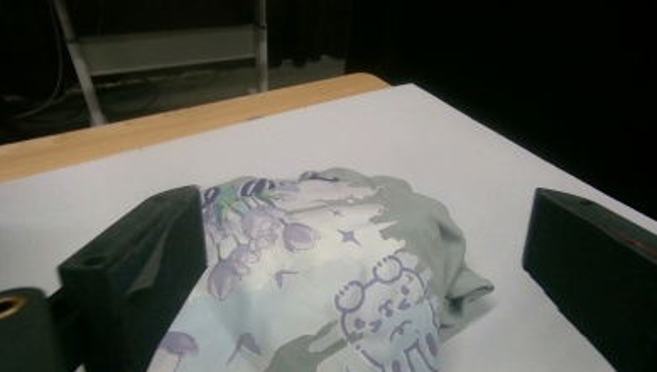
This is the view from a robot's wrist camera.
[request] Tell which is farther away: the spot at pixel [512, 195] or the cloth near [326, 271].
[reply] The spot at pixel [512, 195]
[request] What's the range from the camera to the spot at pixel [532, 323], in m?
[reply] Approx. 0.259 m
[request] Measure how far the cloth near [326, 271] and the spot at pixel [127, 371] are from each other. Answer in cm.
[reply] Approx. 14.3 cm
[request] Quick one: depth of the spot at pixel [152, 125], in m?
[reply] Approx. 0.438 m
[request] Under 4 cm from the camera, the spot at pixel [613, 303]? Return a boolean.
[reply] False
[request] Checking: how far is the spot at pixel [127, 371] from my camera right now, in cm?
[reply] Approx. 6.4 cm
